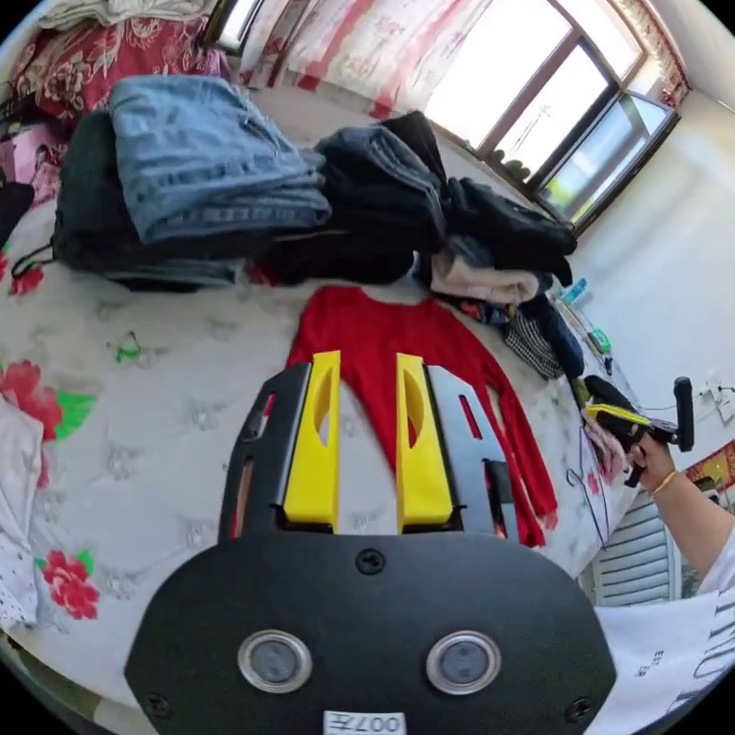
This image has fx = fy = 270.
Prompt: Which is nearer to the camera, would you say: pixel <194, 218> or pixel <375, 239>?
Response: Pixel <194, 218>.

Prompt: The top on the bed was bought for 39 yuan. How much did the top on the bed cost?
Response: 39 yuan

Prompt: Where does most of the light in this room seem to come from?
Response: Bright daylight comes in through the window at the top right.

Prompt: is the camera less than 1000 millimeters away from pixel <306, 297>
Response: Yes.

Prompt: Is the flowered bed seen at <155, 461> set back farther from the camera than pixel <554, 496>?
Response: No.

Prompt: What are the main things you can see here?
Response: Folded clothes, a long-sleeved top, a floral bed sheet, a window, curtains, a gripper, a person's arm

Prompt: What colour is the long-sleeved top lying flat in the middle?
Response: Red

